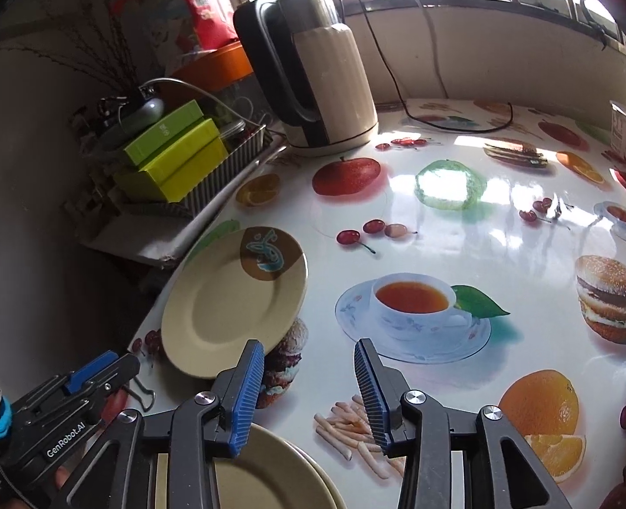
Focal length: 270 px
Operator: The surface at [400, 197] vs the surface at [291, 355]: is the first one farther from the camera?
Robot: yes
Operator: Check if the surface at [508, 187] is closer to camera than the cream electric kettle near [315, 68].
Robot: yes
Operator: When you look at this photo, can you tell me which of the two, the surface at [358, 172] or the surface at [383, 281], is positioned farther away from the camera that took it?
Robot: The surface at [358, 172], by depth.
Operator: Give me the depth of the surface at [411, 476].
Robot: 4.3 centimetres or so.
Operator: What depth would a depth sensor at the camera report for the surface at [288, 164]?
Robot: Around 36.9 centimetres.
Operator: Distance of the surface at [291, 355] relative to the cream electric kettle near [315, 68]?
Robot: They're about 31.0 centimetres apart.
Operator: what is distance between the surface at [383, 281] and the surface at [288, 164]
Robot: About 24.7 centimetres, straight-line.
